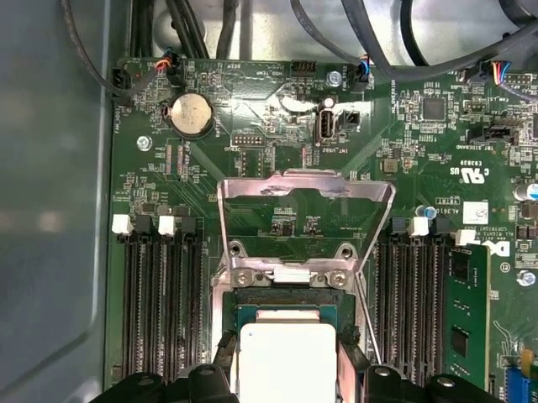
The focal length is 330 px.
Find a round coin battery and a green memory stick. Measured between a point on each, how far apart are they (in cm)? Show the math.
Round coin battery: pixel (192, 113), depth ≈ 16.1 cm
Green memory stick: pixel (464, 315), depth ≈ 14.8 cm
Difference across the image ≈ 15.6 cm
Depth difference = 16.1 - 14.8 = 1.3 cm
Distance = √(difference across the image² + depth difference²) = √(15.6² + 1.3²) = 15.7 cm
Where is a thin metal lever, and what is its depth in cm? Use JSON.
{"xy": [372, 336], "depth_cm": 16.5}
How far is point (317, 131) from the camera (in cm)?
16.2
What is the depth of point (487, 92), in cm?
17.1
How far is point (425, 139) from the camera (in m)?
0.170
